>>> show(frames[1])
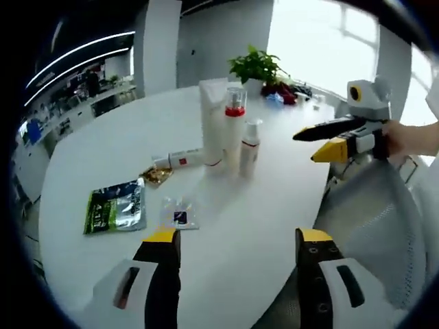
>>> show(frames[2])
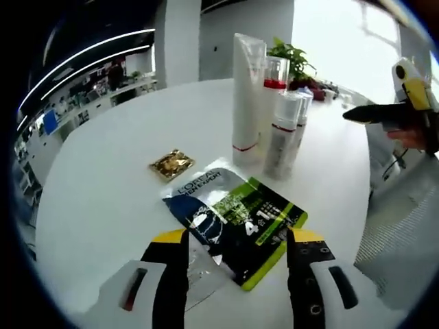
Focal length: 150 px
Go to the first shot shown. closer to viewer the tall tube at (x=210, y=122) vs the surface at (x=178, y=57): The tall tube at (x=210, y=122).
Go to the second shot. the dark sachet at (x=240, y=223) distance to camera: 15 centimetres.
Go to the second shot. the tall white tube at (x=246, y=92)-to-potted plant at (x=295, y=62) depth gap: 50 centimetres.
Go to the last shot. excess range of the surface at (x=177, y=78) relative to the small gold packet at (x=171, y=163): 187 centimetres.
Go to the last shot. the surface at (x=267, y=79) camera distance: 17 centimetres.
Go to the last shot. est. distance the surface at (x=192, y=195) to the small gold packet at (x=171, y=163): 8 centimetres.
